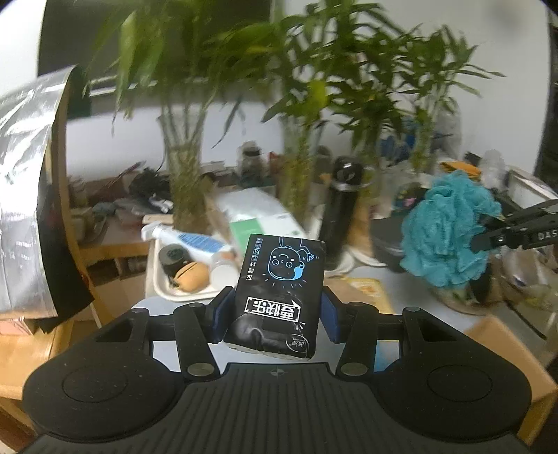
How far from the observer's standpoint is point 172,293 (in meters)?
0.439

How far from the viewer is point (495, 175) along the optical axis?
725 millimetres

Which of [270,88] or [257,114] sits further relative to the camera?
[257,114]

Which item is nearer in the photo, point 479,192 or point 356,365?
point 356,365

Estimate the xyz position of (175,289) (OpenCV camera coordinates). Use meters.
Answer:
(-0.187, 0.105, 0.445)

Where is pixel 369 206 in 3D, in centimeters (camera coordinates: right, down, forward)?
(26.1, -7.2, 69.5)

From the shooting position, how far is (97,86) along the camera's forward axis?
0.673 m

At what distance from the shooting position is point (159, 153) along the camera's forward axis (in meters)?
0.946

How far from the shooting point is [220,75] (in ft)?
1.367

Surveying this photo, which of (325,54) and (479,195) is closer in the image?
(479,195)

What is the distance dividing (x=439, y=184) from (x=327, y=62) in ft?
1.181

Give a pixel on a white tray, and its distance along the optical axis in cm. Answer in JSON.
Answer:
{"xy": [163, 293], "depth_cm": 42.7}

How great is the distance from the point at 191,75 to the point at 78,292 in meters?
0.511

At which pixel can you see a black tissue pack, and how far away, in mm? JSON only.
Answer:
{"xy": [279, 290], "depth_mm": 139}

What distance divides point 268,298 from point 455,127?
1.542 meters

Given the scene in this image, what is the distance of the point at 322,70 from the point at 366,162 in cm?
30.2

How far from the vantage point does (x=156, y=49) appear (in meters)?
0.302

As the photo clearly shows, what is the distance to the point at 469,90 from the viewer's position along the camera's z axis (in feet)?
1.769

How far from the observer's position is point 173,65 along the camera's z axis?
1.202 ft
